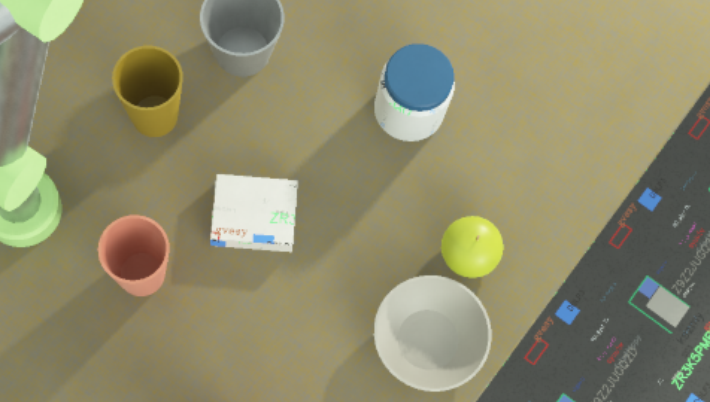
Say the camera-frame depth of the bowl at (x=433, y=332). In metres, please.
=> In this image, the depth of the bowl at (x=433, y=332) is roughly 1.36 m.
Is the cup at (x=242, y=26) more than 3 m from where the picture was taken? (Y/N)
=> N.
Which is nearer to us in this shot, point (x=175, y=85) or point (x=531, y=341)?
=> Looking at point (x=175, y=85) and point (x=531, y=341), what sits nearer the lens is point (x=175, y=85).
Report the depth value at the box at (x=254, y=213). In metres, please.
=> The box at (x=254, y=213) has a depth from the camera of 1.36 m.
